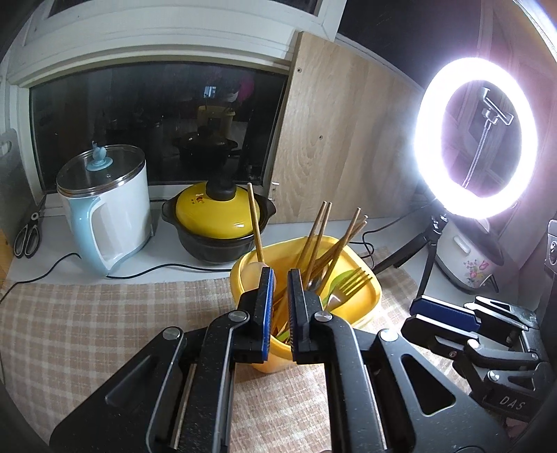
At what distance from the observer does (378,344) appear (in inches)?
2.39

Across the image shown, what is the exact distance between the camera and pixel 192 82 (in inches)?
13.47

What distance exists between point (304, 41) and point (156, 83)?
11.66 inches

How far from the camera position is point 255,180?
55.5 centimetres

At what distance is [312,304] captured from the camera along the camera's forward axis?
3.50 inches

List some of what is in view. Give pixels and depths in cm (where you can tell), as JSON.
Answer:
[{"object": "flowered cooker", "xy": [467, 254]}, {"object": "ring light", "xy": [477, 136]}, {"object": "green utensil", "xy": [338, 279], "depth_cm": 24.1}, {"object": "yellow-lidded black pot", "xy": [219, 223], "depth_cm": 30.8}, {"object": "yellow tub", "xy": [369, 307], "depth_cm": 19.4}]

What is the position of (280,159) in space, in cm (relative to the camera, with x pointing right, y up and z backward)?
(0.3, 12.0, -40.7)

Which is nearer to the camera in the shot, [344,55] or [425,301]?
[425,301]

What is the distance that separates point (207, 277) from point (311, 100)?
36.8 cm

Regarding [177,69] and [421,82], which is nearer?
[177,69]

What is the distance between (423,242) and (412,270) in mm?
193

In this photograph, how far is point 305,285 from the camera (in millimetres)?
239

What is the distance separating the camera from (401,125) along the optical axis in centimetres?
47.2

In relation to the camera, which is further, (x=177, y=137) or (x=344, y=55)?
(x=177, y=137)

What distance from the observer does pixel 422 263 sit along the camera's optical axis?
1.635ft

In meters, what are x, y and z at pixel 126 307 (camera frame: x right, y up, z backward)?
(-0.223, -0.127, -0.238)

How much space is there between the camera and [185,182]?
485 mm

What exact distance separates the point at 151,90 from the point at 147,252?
0.320m
